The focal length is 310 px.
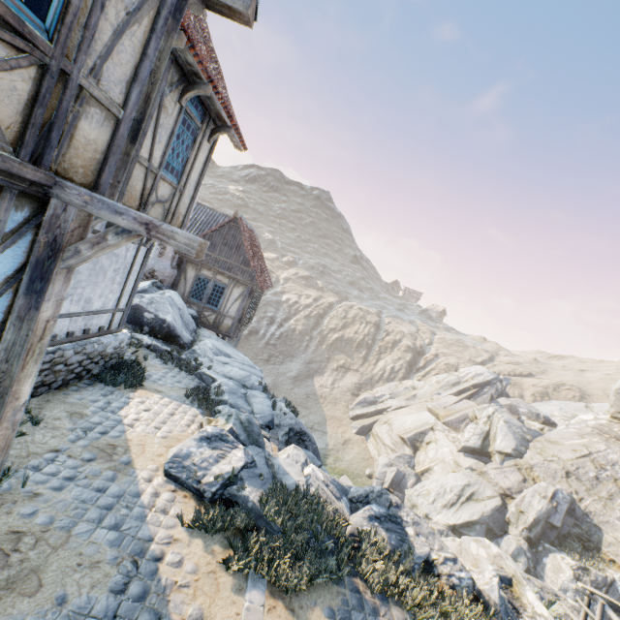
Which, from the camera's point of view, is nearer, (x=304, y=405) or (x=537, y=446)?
(x=537, y=446)

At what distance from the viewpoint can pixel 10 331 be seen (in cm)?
305

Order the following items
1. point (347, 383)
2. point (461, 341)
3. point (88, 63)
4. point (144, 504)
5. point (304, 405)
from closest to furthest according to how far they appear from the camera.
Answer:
point (88, 63), point (144, 504), point (304, 405), point (347, 383), point (461, 341)

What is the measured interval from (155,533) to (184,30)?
7.56 metres

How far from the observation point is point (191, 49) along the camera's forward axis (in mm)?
5199

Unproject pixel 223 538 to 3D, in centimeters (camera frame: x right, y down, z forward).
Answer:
(-134, 354, 480)

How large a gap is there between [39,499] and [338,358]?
40938 mm

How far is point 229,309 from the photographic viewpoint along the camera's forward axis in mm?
16125

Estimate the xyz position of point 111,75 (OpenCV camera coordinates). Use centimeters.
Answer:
(-200, -238, 313)

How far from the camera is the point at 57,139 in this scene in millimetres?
2830

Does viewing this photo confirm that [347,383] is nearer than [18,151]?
No

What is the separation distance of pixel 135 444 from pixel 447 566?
21.1ft

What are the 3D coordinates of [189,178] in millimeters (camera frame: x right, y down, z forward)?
(-2900, -3156, 7453)

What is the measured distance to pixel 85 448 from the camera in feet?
17.7

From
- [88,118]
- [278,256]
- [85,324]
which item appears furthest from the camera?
[278,256]

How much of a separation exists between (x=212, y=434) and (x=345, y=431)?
28.1 metres

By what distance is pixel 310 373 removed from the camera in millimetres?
39938

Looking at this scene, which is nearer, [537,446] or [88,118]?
[88,118]

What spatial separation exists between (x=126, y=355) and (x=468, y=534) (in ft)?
72.7

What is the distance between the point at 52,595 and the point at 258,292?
602 inches

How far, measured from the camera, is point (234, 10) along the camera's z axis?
3.90 metres

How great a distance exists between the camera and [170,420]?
23.6 feet

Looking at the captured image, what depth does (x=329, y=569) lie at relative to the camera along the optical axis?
15.5ft
